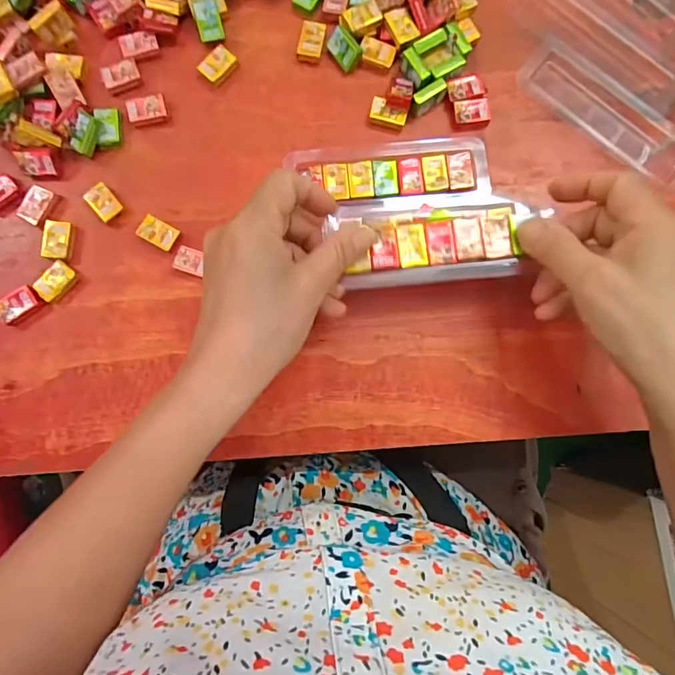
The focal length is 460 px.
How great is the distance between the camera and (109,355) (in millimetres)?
313

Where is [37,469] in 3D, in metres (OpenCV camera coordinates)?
(-0.195, 0.086, 0.302)

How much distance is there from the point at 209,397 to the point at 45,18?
28.5 centimetres

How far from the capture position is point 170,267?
0.31 m

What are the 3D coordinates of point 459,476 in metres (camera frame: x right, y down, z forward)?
(0.099, 0.113, 0.379)

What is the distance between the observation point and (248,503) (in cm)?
33.8

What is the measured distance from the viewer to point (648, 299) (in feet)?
0.73

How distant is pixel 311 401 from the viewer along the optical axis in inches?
12.29

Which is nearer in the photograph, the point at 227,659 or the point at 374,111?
the point at 227,659

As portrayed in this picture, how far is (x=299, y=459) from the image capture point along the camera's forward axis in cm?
34.8

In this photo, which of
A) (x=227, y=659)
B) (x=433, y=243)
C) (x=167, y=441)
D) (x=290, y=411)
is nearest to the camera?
(x=227, y=659)

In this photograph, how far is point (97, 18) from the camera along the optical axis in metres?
0.33

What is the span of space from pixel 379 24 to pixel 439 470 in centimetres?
33.6

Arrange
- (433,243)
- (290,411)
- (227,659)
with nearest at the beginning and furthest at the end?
1. (227,659)
2. (433,243)
3. (290,411)

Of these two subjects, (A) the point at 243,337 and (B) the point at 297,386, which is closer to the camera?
(A) the point at 243,337

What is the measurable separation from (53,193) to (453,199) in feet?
0.90

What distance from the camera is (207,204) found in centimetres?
32.2

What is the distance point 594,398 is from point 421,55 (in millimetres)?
263

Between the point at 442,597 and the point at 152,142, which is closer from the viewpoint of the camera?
the point at 442,597

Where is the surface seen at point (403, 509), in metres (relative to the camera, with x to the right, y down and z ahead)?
(0.048, 0.125, 0.339)

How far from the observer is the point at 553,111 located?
0.33 metres

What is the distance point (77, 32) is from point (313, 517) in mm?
370

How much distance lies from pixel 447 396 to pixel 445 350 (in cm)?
3.1
